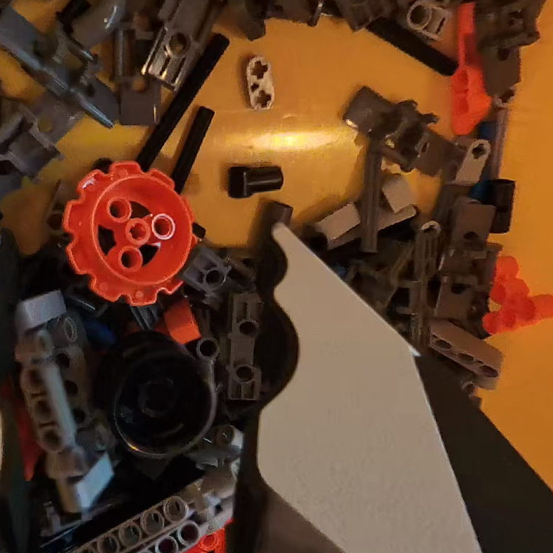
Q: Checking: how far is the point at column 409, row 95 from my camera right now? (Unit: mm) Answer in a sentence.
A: I'd estimate 190 millimetres.
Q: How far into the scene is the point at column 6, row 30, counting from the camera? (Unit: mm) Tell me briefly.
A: Estimated at 128 millimetres.
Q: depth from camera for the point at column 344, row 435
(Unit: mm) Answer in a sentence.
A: Its depth is about 82 millimetres.
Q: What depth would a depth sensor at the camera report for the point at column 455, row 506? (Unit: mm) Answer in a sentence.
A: The depth is 76 millimetres.
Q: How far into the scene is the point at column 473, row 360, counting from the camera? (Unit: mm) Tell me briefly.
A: 213 millimetres, roughly.
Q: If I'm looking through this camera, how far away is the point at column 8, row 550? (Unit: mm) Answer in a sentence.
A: Its depth is about 72 millimetres.
